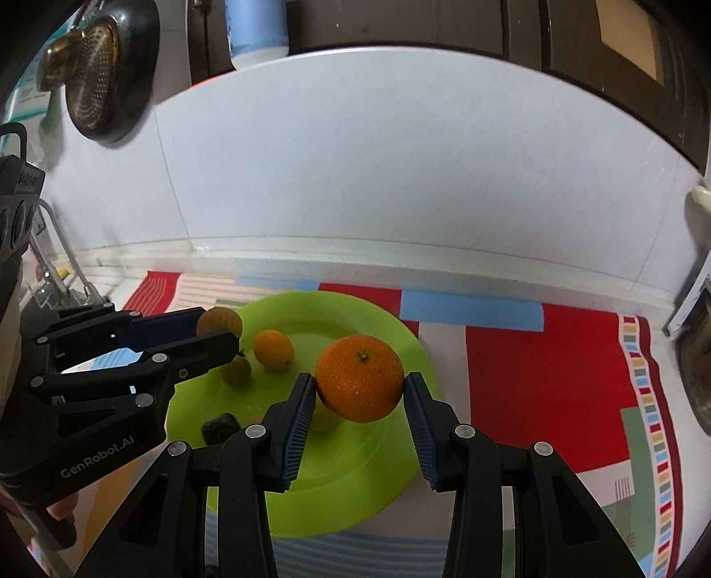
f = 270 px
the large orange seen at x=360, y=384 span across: 3.8 cm
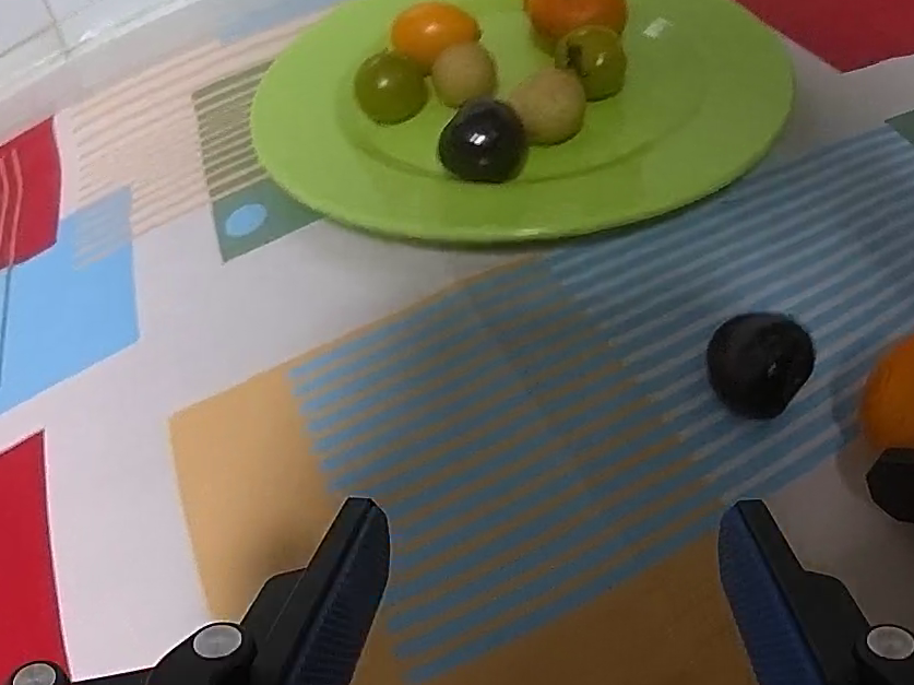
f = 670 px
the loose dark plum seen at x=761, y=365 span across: 2.6 cm
